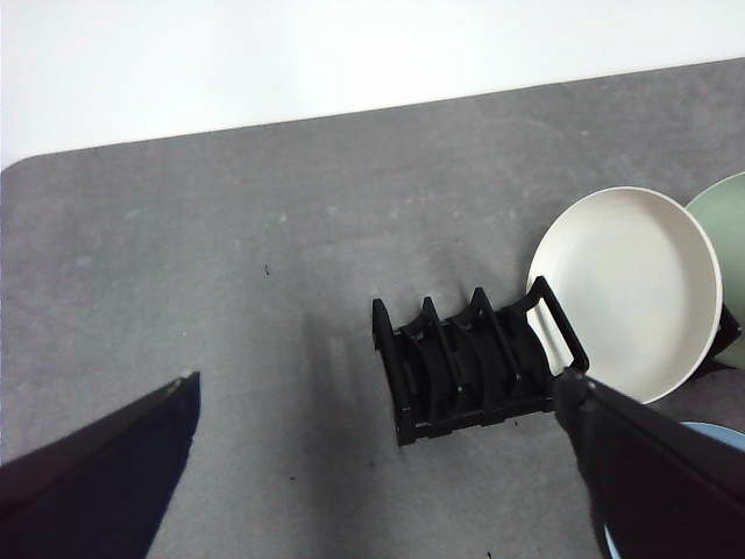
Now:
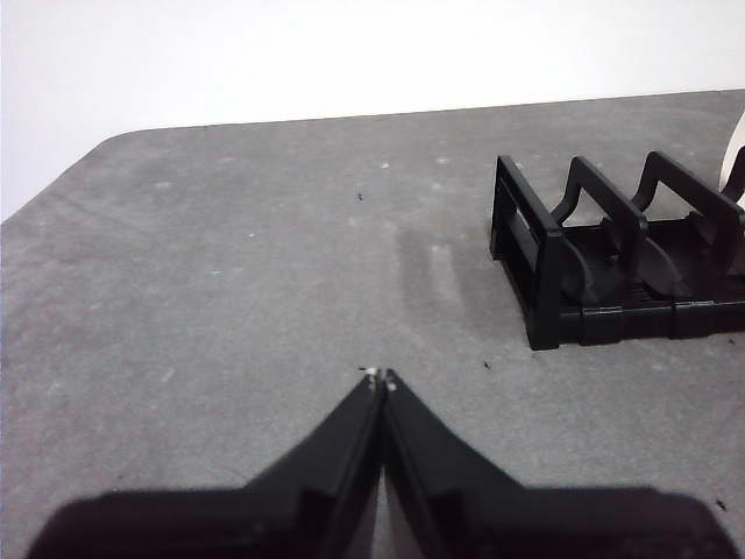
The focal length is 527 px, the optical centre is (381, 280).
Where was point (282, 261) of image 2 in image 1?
[217, 366]
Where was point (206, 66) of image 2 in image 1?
[85, 96]
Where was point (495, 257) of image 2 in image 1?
[376, 348]
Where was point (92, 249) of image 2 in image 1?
[52, 364]
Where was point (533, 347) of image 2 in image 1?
[400, 444]
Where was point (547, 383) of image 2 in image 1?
[407, 476]
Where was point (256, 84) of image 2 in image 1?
[140, 106]
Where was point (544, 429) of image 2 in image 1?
[404, 514]
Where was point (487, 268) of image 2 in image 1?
[370, 361]
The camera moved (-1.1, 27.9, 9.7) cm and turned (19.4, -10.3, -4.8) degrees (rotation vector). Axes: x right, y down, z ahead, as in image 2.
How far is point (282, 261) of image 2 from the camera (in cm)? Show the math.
In image 1: (217, 366)
Lens distortion: small
Corrected for the turn = (217, 366) rotated by (-19.4, 10.3, 4.8) degrees = (289, 548)
Parallax in y = 548 − 261 = 287 px
Pixels from centre = 548 − 280 = 268 px
Depth = (focal length × move down − pixels from centre × move ahead) / parallax = (527 × 27.9 − 268 × 9.7) / 287 = (14703.3 − 2599.6) / 287 = 12103.7 / 287 = 42.2 cm
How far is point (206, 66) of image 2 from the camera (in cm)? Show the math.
In image 1: (85, 96)
Lens distortion: small
Corrected for the turn = (85, 96) rotated by (-19.4, 10.3, 4.8) degrees = (220, 271)
Parallax in y = 271 − 66 = 205 px
Pixels from centre = 271 − 280 = -9 px
Depth = (focal length × move down − pixels from centre × move ahead) / parallax = (527 × 27.9 − (-9) × 9.7) / 205 = (14703.3 − (-87.3)) / 205 = 14790.6 / 205 = 72.1 cm
